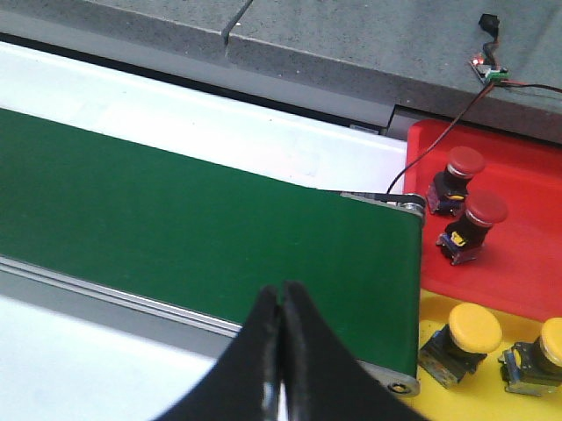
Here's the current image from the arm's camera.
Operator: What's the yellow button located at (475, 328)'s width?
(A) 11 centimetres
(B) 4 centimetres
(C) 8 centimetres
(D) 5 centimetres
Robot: (B) 4 centimetres
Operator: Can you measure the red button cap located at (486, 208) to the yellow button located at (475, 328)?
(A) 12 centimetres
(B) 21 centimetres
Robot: (A) 12 centimetres
